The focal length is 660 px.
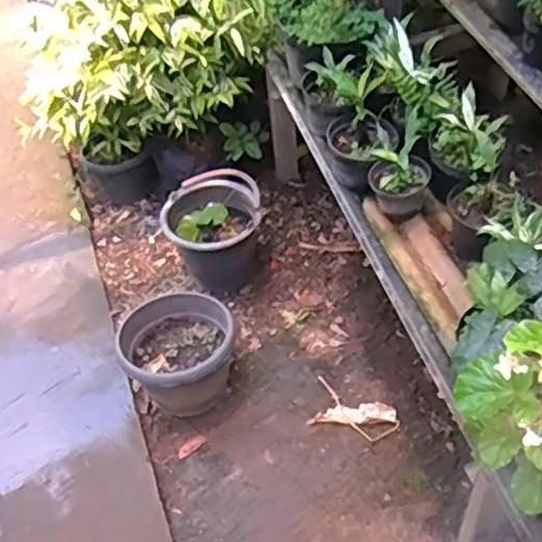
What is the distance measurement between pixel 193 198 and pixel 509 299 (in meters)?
1.164

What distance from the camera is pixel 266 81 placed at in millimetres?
2176

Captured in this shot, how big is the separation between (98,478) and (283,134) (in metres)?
1.290

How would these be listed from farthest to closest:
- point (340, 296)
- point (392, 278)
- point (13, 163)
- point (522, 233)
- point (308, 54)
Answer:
point (13, 163) → point (340, 296) → point (308, 54) → point (392, 278) → point (522, 233)

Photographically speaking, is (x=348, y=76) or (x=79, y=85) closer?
(x=348, y=76)

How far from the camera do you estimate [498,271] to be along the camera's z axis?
44.59 inches

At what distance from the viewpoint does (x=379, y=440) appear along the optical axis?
165.6 cm

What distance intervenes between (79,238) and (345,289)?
88.6cm

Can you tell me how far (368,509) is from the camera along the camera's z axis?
1511 millimetres

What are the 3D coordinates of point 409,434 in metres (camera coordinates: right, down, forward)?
(0.359, 0.420, 1.656)

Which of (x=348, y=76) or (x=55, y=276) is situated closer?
(x=348, y=76)

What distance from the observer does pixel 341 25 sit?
1.828 m

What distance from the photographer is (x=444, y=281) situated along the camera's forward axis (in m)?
1.431

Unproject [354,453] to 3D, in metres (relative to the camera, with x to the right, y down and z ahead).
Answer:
(0.212, 0.464, 1.639)

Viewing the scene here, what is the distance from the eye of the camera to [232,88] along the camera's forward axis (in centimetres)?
212.8

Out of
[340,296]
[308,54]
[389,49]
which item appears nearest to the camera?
[389,49]

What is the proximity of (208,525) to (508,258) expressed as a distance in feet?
3.059

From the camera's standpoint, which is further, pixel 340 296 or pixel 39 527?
pixel 340 296

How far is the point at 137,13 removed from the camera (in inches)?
76.18

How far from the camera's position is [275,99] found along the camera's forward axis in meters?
2.229

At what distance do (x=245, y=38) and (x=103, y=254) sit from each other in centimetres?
81.2

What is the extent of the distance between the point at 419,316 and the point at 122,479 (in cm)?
84.5

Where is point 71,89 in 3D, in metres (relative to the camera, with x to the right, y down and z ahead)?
(-0.574, -0.515, 2.018)
